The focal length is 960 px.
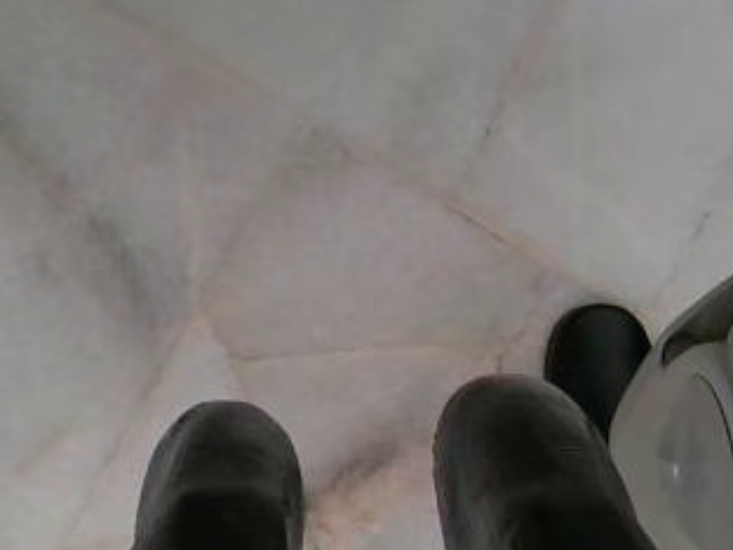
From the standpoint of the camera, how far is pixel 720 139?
0.628m

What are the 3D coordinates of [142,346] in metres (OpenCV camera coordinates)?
(-0.148, 0.047, 0.624)

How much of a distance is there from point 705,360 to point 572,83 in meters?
0.361

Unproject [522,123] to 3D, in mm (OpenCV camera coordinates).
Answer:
(98, -95, 629)

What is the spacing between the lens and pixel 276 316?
623 millimetres

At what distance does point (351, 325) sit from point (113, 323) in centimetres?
15.7

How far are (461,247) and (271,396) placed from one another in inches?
6.12

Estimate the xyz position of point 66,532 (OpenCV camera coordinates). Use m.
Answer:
(-0.200, 0.172, 0.617)

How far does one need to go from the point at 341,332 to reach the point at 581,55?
23.1 centimetres

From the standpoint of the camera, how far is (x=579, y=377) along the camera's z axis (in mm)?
604

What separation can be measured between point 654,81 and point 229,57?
0.270 metres

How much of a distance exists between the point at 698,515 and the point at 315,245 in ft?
1.187

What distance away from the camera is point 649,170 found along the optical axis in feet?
2.057

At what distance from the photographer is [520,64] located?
631 mm

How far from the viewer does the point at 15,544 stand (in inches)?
24.30

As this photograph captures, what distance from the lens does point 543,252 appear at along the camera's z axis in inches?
24.58

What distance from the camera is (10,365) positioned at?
62.6cm

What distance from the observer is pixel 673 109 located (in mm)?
629
